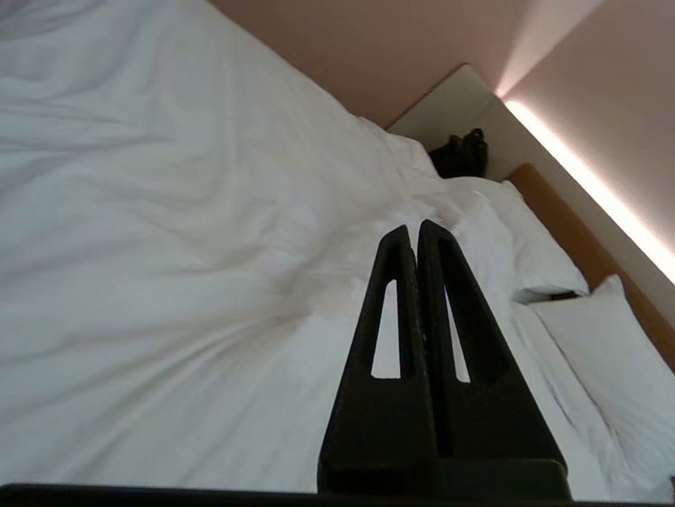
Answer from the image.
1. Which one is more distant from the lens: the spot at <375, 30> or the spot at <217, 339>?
spot at <375, 30>
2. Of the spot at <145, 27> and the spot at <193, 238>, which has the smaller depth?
spot at <193, 238>
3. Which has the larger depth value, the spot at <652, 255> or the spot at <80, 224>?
spot at <652, 255>
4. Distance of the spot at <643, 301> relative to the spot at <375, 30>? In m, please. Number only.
1.801
